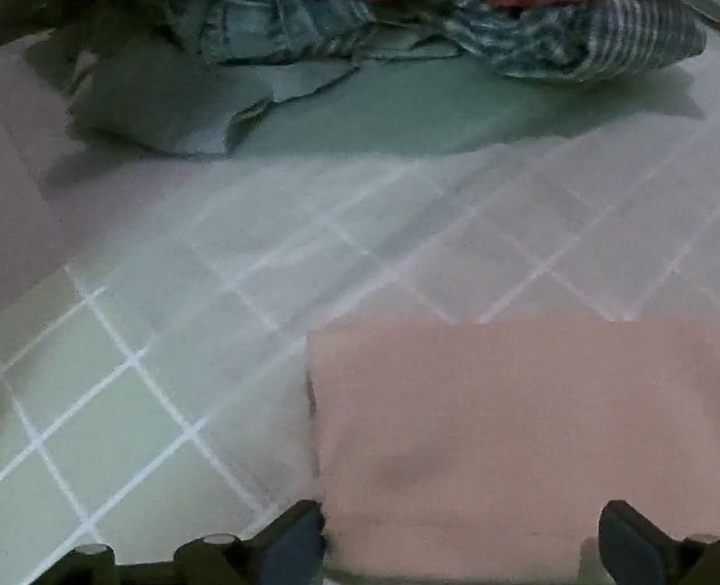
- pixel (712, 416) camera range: 18 centimeters.
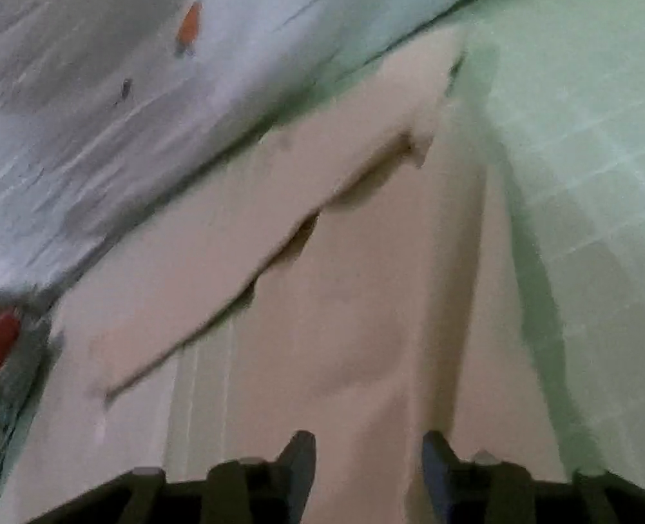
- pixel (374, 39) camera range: 52 centimeters.
